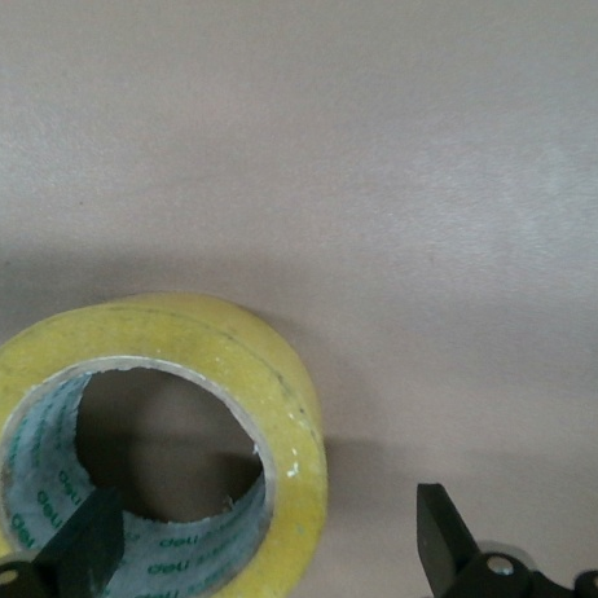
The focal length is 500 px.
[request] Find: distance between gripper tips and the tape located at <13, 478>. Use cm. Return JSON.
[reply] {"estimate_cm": 7.9}
